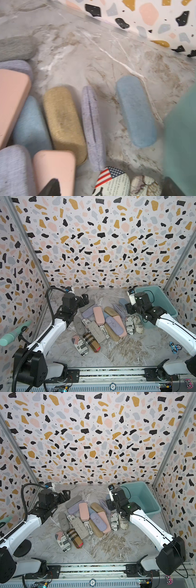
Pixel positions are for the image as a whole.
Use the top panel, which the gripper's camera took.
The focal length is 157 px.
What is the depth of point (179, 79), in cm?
42.9
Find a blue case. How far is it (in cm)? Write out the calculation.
Pixel: (135, 112)
Endpoints: (124, 75), (148, 146)
Size in the image = sqrt((148 - 124)^2 + (146 - 75)^2) = 75 px
Actual size ≈ 15.6 cm
Depth = focal length * actual size / size in the image = 157 * 15.6 / 75 = 32.7 cm
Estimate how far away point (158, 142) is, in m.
0.348
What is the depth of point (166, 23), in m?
0.440
